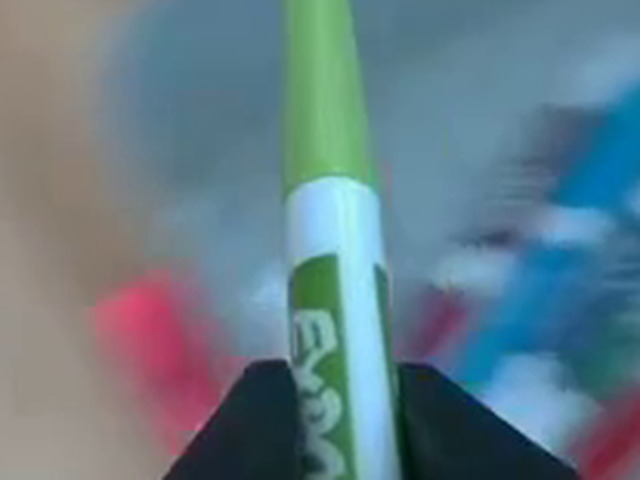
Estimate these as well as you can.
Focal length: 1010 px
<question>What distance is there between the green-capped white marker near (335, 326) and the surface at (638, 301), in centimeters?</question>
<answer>17.3 centimeters</answer>
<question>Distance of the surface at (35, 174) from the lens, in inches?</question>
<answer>10.0 inches</answer>
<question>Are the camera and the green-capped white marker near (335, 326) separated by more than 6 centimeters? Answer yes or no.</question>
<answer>yes</answer>
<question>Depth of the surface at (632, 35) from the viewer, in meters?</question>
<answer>0.278 meters</answer>
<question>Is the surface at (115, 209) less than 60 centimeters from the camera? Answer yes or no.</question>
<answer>yes</answer>
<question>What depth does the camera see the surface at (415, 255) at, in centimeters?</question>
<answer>24.9 centimeters</answer>
